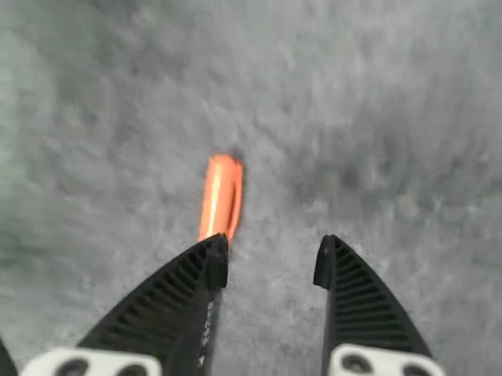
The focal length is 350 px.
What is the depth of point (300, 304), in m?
0.17
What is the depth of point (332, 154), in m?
0.16
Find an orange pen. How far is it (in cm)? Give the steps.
Location: (220, 197)
Opposite edges: (202, 196), (241, 201)
Size in the image = sqrt((241 - 202)^2 + (201 - 196)^2) = 39 px
True size ≈ 1.8 cm
Distance from the camera = focal length * true size / size in the image = 350 * 1.8 / 39 = 16.2 cm
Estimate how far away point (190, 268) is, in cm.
11.1
